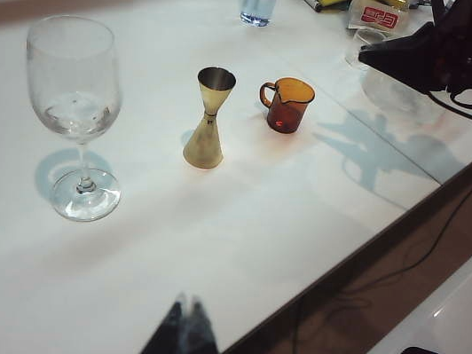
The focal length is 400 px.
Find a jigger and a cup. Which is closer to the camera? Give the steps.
Jigger: pixel (203, 153), depth ~ 51.0 cm
Cup: pixel (294, 93), depth ~ 59.2 cm
Compare the depths: 51.0 < 59.2
Closer: jigger
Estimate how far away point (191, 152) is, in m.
0.514
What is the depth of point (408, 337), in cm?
40.7
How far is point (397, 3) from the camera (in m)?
0.831
